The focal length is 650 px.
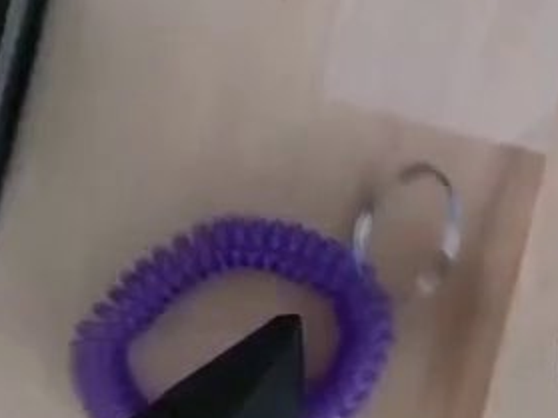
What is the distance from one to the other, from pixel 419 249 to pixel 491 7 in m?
0.04

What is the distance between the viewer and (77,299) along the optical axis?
0.384 feet

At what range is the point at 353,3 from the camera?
4.38 inches

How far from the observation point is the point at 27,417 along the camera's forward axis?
11.8 centimetres

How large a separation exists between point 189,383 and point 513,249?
60 millimetres

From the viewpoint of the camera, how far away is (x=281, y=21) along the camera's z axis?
0.370 ft

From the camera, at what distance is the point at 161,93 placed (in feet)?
0.38

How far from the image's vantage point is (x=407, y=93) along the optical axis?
11.0cm

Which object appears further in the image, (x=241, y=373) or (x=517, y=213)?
(x=517, y=213)

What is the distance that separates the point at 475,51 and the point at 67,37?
0.228ft

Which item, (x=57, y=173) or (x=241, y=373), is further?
(x=57, y=173)

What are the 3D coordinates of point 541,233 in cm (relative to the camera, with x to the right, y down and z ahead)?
(4.6, 0.4, 10.7)

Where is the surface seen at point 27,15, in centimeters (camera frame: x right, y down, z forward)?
(-4.1, -3.2, 11.5)

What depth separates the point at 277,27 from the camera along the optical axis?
0.11 m

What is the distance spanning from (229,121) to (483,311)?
0.179 feet

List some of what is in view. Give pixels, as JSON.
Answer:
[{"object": "small metal ring", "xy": [409, 227]}, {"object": "purple coiled band", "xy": [233, 331]}]

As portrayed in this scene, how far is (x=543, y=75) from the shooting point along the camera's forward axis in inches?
4.22
